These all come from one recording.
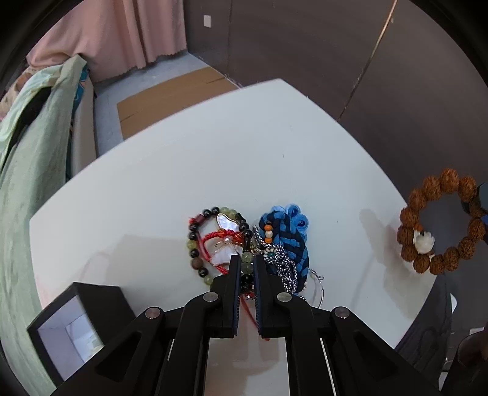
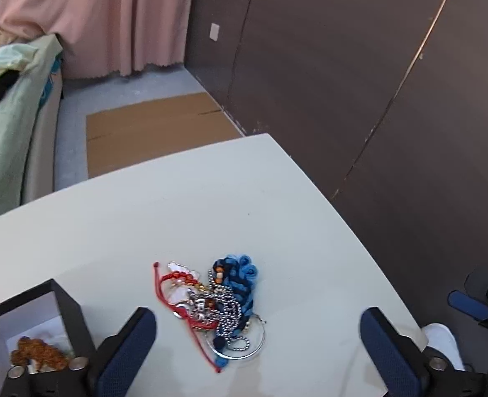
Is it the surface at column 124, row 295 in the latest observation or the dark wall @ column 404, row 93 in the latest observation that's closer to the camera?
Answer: the surface at column 124, row 295 in the latest observation
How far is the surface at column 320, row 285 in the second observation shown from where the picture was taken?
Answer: approx. 23.5 cm
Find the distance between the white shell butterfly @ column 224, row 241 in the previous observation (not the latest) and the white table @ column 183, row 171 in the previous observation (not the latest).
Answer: approx. 7.8 cm
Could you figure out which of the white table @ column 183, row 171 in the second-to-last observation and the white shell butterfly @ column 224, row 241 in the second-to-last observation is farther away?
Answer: the white table
